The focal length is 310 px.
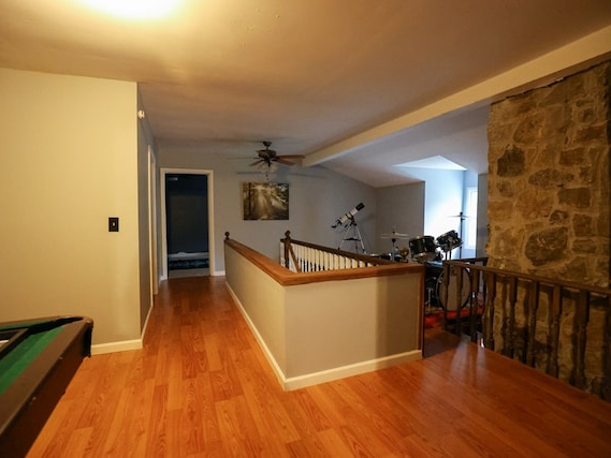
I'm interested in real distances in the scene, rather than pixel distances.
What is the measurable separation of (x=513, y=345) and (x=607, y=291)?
887 millimetres

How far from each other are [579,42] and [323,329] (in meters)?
2.34

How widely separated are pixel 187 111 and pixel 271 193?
279 cm

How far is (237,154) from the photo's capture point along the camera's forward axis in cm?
541

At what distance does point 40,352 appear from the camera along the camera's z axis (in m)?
1.00

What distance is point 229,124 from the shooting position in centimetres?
364

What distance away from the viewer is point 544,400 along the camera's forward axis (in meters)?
1.85

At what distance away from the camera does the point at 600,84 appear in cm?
196

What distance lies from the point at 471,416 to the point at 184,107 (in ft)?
11.0

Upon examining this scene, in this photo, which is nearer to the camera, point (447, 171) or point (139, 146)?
point (139, 146)

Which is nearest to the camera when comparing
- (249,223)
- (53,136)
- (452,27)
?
(452,27)

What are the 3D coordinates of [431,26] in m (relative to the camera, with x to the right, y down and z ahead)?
(0.69, -1.12, 1.71)

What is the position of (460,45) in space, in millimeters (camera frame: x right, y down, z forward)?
(949, -1131, 1915)

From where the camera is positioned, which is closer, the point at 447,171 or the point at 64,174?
the point at 64,174

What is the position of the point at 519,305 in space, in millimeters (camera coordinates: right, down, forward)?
(1703, 609, 2498)

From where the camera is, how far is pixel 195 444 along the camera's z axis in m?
1.48

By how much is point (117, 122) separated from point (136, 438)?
2127mm

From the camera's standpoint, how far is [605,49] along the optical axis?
179cm

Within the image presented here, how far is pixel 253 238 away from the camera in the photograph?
579cm

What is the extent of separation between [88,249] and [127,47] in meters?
1.47

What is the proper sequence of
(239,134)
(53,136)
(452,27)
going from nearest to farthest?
(452,27), (53,136), (239,134)

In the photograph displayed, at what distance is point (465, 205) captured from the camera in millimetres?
5919

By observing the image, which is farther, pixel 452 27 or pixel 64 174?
pixel 64 174
